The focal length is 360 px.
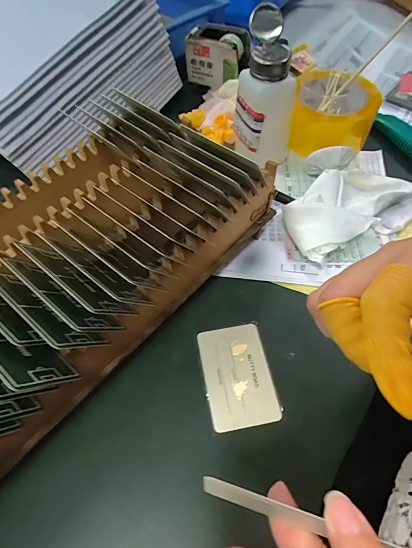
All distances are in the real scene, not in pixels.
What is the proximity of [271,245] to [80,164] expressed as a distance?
0.686ft

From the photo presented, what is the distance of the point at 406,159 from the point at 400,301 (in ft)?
1.232

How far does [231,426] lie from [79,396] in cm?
12.0

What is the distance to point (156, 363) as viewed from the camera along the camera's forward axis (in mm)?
307

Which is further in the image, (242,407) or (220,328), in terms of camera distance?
(220,328)

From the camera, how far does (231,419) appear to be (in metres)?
0.281

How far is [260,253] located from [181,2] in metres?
0.455

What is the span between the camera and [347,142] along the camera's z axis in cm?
48.1

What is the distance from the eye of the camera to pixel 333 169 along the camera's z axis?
404 millimetres

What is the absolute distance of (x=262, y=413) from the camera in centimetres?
28.2

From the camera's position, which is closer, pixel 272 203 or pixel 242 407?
pixel 242 407

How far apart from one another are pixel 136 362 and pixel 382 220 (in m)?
0.294

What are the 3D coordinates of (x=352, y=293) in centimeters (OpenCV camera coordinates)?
(6.8, 0.9, 16.6)

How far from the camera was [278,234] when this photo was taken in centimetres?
38.2

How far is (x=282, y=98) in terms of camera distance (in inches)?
14.97

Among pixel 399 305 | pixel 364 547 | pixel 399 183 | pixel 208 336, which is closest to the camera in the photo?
pixel 364 547

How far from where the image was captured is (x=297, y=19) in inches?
24.79

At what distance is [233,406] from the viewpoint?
0.937 feet

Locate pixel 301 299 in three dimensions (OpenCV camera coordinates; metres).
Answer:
(0.091, 0.024, 0.339)

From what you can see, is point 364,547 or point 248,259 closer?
point 364,547

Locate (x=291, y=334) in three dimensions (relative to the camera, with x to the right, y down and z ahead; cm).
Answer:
(7.7, 5.4, 32.0)

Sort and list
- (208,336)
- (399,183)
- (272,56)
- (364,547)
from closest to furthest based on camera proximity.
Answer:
(364,547) → (208,336) → (272,56) → (399,183)

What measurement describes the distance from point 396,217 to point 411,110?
20.3cm
